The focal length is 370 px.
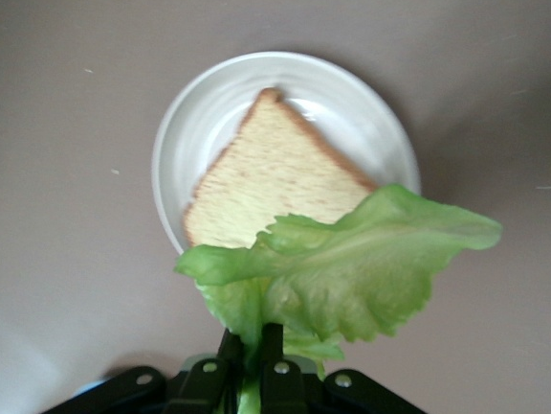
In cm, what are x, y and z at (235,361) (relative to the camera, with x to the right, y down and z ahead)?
(-1.4, 5.3, 12.8)

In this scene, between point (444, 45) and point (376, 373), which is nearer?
point (444, 45)

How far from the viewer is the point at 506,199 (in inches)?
9.76

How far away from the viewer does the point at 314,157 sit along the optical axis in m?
0.258

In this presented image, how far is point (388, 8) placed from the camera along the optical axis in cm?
23.3

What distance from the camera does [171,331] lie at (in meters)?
0.391

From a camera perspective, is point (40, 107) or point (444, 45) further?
point (40, 107)

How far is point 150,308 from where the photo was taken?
389 mm

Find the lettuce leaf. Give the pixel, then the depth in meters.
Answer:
(356,262), 0.140 meters

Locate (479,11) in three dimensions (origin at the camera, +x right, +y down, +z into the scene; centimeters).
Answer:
(12.3, -11.8, 21.8)

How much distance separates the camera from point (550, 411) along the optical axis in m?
0.288

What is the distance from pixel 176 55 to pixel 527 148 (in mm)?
258

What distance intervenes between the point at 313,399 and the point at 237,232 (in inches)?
7.45

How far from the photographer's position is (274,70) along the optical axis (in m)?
0.245

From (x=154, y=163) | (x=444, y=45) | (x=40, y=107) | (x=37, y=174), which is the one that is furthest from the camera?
(x=37, y=174)

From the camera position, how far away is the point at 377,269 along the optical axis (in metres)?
0.139

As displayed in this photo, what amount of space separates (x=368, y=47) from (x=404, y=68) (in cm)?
2.7

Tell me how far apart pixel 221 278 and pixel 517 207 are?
0.215 metres
